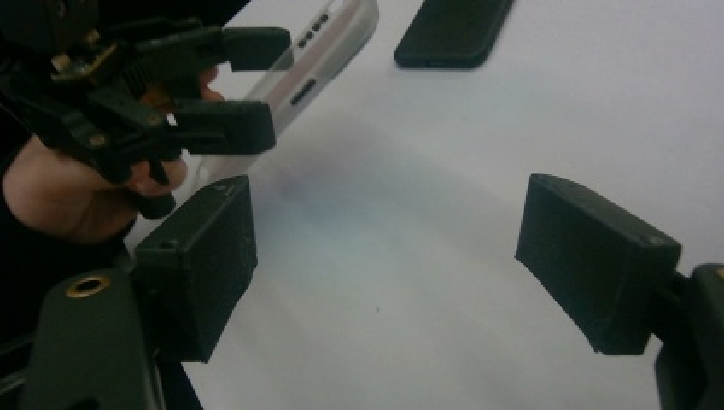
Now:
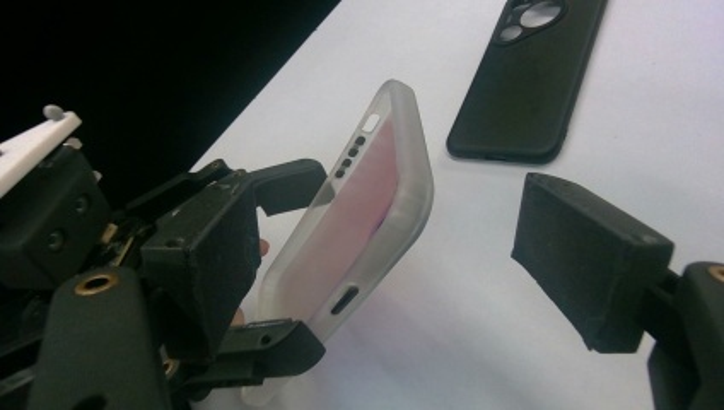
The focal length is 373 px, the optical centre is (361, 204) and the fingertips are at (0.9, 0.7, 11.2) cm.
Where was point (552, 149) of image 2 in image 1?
[481, 53]
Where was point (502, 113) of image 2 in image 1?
[444, 27]
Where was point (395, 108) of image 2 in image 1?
out of view
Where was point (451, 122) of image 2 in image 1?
[400, 37]
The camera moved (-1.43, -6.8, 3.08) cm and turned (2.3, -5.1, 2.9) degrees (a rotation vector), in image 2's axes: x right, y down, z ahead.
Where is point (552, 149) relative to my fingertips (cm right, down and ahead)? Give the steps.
Same point in image 1: (481, 53)
Lens distortion: small
Corrected for the turn = (481, 53) rotated by (-2.3, 5.1, -2.9) degrees = (509, 59)
Disparity in y = 59 − 149 = -90 px
Pixels from centre = 59 − 204 = -145 px
Depth = (focal length × move down − pixels from centre × move ahead) ÷ disparity = (373 × (-6.8) − (-145) × 3.08) ÷ (-90) = (-2536.4 − (-446.6)) ÷ (-90) = -2089.8 ÷ (-90) = 23.2 cm
Right of the camera = (x − centre x) × depth ÷ focal length = (552 − 361) × 23.2 ÷ 373 = 11.9 cm
Down from the camera = (y − centre y) × depth ÷ focal length = (149 − 204) × 23.2 ÷ 373 = -3.4 cm
From the fingertips = (right, down, depth) − fingertips = (11.9, -3.4, 23.2) − (0.9, 0.7, 11.2) = (11.0, -4.1, 12.0) cm
If I closed now, would that point be between the fingertips? no
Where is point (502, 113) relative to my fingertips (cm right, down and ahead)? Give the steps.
Same point in image 1: (444, 27)
Lens distortion: small
Corrected for the turn = (444, 27) rotated by (-2.3, 5.1, -2.9) degrees = (469, 36)
Disparity in y = 36 − 113 = -77 px
Pixels from centre = 36 − 204 = -168 px
Depth = (focal length × move down − pixels from centre × move ahead) ÷ disparity = (373 × (-6.8) − (-168) × 3.08) ÷ (-77) = (-2536.4 − (-517.44)) ÷ (-77) = -2018.96 ÷ (-77) = 26.2 cm
Right of the camera = (x − centre x) × depth ÷ focal length = (502 − 361) × 26.2 ÷ 373 = 9.9 cm
Down from the camera = (y − centre y) × depth ÷ focal length = (113 − 204) × 26.2 ÷ 373 = -6.4 cm
From the fingertips = (right, down, depth) − fingertips = (9.9, -6.4, 26.2) − (0.9, 0.7, 11.2) = (9.0, -7.1, 15.0) cm
If I closed now, would that point be between the fingertips? no
